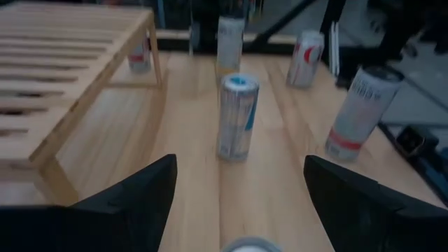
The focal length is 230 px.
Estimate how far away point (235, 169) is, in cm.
36.5
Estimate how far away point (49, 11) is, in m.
0.390
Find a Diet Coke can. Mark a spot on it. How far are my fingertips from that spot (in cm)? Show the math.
Where the fingertips would meet: pixel (246, 167), depth ~ 11.0 cm
Diet Coke can: pixel (309, 48), depth ~ 51.1 cm
Forward = object depth - fingertip depth = 51.1 - 11.0 = 40.1 cm
Right of the fingertips ~ 17.9 cm
Down from the fingertips ~ -19.9 cm
Total distance = sqrt(forward**2 + right**2 + down**2) = sqrt(40.1**2 + 17.9**2 + (-19.9)**2) = 48.2 cm
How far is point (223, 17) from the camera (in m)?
0.475
